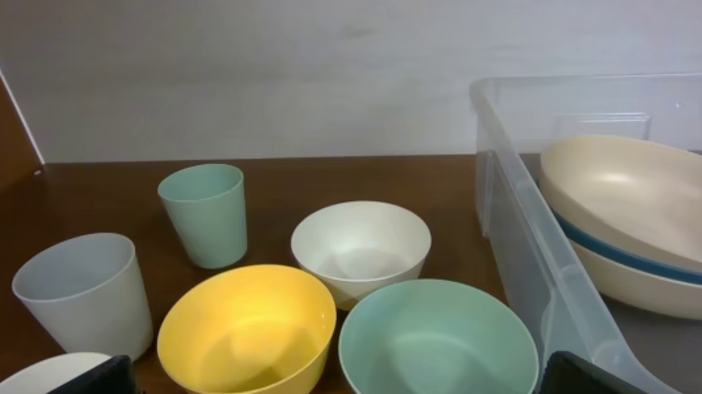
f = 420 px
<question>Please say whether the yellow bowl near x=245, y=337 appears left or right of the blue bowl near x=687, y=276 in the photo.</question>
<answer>left</answer>
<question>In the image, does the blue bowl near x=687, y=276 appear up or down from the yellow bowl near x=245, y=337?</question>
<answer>up</answer>
